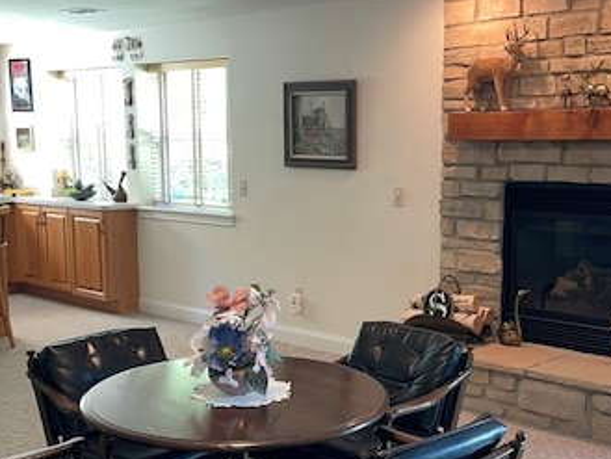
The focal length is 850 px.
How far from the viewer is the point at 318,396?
9.35ft

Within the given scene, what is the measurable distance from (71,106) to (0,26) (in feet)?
4.48

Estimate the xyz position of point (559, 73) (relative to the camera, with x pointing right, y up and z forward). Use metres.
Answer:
(1.41, 0.86, 4.72)

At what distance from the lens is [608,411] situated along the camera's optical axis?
4137 mm

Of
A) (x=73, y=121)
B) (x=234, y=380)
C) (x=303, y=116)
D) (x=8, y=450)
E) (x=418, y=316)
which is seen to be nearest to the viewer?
(x=234, y=380)

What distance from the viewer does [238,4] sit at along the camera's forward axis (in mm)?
5952

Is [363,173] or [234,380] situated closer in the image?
[234,380]

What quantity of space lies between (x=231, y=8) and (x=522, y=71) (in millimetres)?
2264

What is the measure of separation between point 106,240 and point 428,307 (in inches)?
131

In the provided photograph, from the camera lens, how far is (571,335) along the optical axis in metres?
4.83

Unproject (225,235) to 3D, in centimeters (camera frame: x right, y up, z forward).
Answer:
(-63, -5, 680)

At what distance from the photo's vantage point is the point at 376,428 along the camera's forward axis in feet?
9.95

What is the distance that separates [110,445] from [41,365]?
18.0 inches

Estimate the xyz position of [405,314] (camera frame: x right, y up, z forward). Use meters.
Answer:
(0.61, -0.52, 5.11)

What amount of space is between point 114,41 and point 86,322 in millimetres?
2437

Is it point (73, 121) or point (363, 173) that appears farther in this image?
point (73, 121)

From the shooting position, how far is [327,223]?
603 cm

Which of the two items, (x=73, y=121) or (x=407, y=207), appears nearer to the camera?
(x=407, y=207)

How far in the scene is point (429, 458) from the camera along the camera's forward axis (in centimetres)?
212

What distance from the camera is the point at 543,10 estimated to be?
476 cm

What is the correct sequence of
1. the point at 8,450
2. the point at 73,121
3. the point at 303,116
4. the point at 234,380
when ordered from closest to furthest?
the point at 234,380
the point at 8,450
the point at 303,116
the point at 73,121

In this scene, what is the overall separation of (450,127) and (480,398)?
159 cm

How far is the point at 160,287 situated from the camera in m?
7.37
